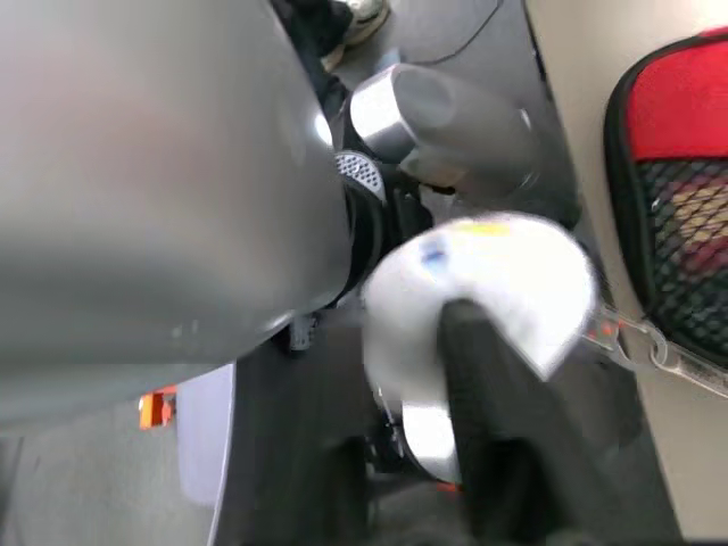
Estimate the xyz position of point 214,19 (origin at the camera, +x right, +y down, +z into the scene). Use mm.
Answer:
(-29, -50, 88)

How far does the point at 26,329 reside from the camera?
0.221ft

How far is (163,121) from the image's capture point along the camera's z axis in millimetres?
76

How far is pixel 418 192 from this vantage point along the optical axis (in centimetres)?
28.1

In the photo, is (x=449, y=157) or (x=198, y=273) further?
(x=449, y=157)

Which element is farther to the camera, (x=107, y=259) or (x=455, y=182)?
(x=455, y=182)

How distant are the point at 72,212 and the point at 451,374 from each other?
2.48 inches

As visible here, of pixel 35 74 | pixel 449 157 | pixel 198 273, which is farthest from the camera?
pixel 449 157

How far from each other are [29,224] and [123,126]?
0.067ft

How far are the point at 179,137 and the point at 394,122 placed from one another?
0.250 meters

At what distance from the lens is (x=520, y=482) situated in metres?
0.061

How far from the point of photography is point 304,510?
5.7cm

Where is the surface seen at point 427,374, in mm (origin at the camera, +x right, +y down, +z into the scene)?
(15, 23, 101)

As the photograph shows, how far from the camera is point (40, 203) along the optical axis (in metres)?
0.063

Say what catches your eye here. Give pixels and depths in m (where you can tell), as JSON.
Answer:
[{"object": "case", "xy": [684, 170], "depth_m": 0.196}, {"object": "white-yellow charm", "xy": [490, 284], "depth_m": 0.097}, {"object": "cord", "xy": [463, 47]}]

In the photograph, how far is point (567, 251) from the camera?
0.106 m

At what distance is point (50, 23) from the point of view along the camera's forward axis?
0.065m
